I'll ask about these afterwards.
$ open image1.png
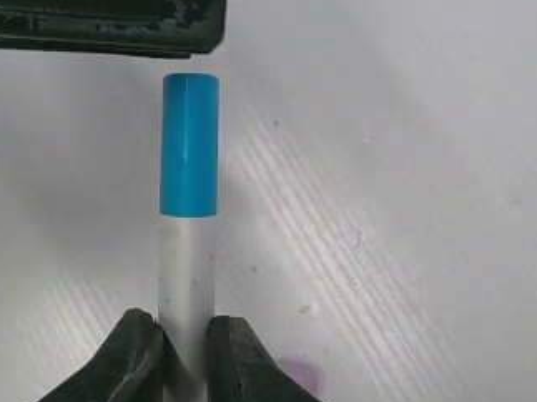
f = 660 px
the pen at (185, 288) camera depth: 14 cm
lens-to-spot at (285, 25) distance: 32 cm
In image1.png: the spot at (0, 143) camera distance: 32 cm
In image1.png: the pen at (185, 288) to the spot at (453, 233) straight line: 18 cm
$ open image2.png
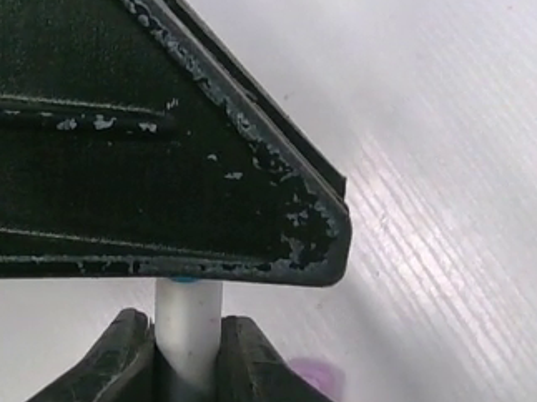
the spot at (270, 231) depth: 10 cm
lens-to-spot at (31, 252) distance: 10 cm
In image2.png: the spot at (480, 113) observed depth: 26 cm
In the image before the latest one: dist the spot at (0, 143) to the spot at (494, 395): 26 cm
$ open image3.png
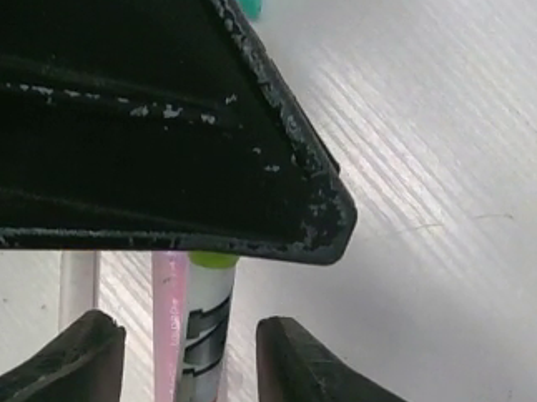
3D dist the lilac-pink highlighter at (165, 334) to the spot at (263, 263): 5 cm
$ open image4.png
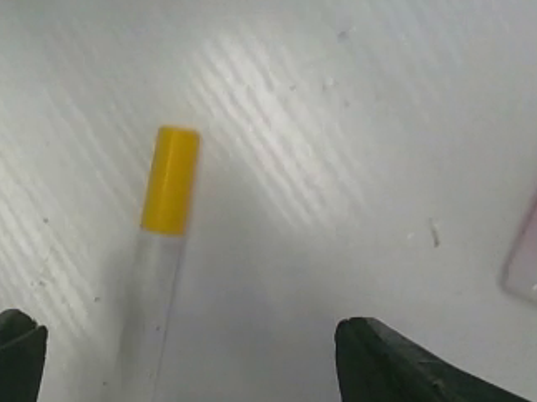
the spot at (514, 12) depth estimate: 20 cm
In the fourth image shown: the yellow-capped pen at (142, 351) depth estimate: 19 cm
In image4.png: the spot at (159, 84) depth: 19 cm
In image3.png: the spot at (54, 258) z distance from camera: 25 cm
